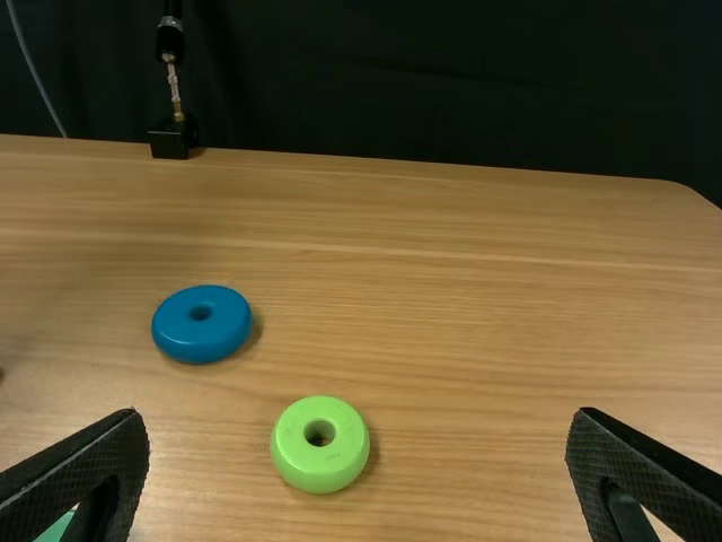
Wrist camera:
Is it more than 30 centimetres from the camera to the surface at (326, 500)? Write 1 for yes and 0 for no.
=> 0
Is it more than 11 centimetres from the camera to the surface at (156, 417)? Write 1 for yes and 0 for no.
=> 1
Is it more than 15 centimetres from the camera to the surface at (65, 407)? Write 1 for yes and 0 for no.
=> 1
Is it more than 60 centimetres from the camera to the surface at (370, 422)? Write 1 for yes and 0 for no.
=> 0
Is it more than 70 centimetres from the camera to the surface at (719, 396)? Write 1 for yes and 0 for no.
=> 0
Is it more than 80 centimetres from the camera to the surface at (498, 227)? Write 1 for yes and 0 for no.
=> 0
